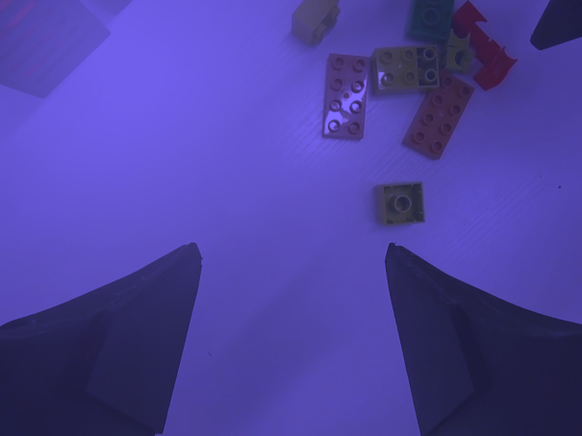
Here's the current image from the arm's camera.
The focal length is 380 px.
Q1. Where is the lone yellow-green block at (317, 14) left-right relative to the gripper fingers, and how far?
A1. Right by 0.014 m.

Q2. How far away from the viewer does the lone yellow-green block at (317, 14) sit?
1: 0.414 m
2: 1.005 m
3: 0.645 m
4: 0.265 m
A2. 4

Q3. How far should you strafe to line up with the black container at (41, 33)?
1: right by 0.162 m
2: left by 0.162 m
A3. 2

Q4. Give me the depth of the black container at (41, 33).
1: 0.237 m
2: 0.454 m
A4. 1

